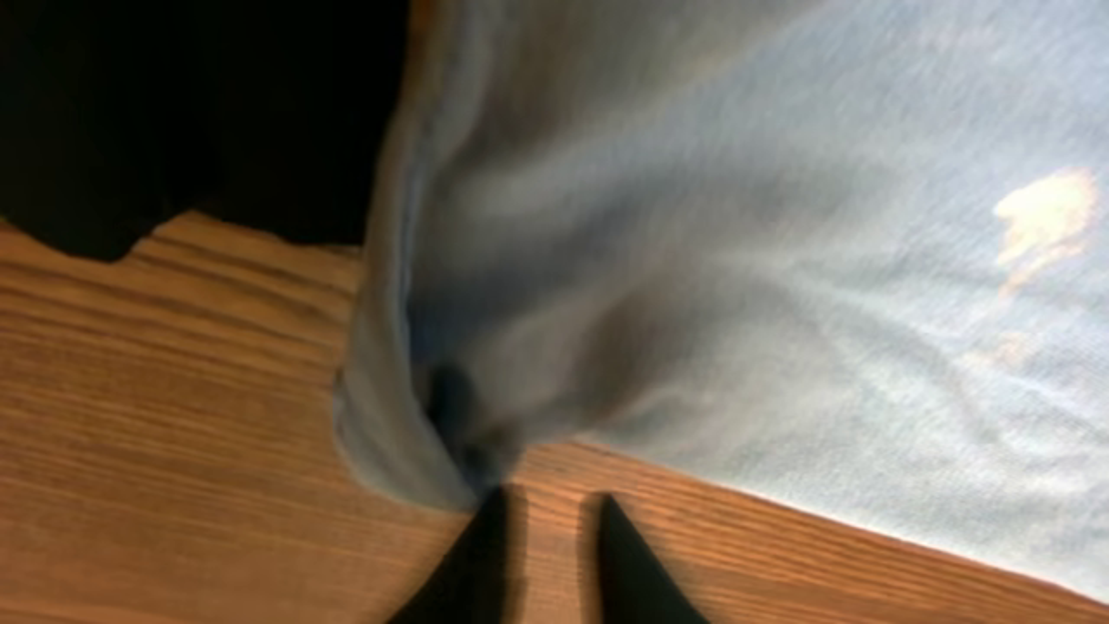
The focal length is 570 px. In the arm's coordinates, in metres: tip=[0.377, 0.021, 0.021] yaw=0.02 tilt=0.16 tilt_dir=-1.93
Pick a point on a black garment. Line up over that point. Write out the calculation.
Black garment: at (182, 103)
Going straight down, the gripper lands at: (558, 413)
Gap right in the picture ≈ -0.049 m
Gap up in the picture ≈ 0.063 m
Picture right, in the arm's axes = (cos(yaw), sin(yaw)) = (cos(0.02), sin(0.02)) = (1.000, 0.020)
Picture up, in the arm's axes = (-sin(yaw), cos(yaw)) = (-0.020, 1.000)
Move = gap right · picture right + gap up · picture up = -0.049 · (1.000, 0.020) + 0.063 · (-0.020, 1.000) = (-0.050, 0.062) m
Target = tip + move = (0.377, 0.021) + (-0.050, 0.062) = (0.327, 0.083) m
Length of the move = √((-0.050)² + 0.062²) = 0.080 m
Lined up before moving (within 0.02 m)? 0.080 ≥ 0.02, so no
